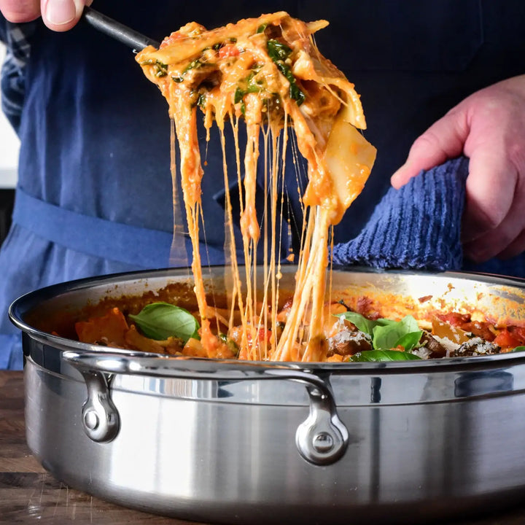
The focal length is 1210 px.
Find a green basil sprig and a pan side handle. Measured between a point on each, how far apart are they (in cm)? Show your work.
Green basil sprig: at (387, 331), depth ≈ 77.0 cm
Pan side handle: at (106, 416), depth ≈ 58.8 cm
Difference across the image ≈ 15.9 cm
Depth difference = 77.0 - 58.8 = 18.2 cm
Total distance = sqrt(difference across the image^2 + depth difference^2) = sqrt(15.9^2 + 18.2^2) = 24.2 cm
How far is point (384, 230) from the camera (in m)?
0.827
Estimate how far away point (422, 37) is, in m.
0.954
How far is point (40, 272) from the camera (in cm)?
97.1
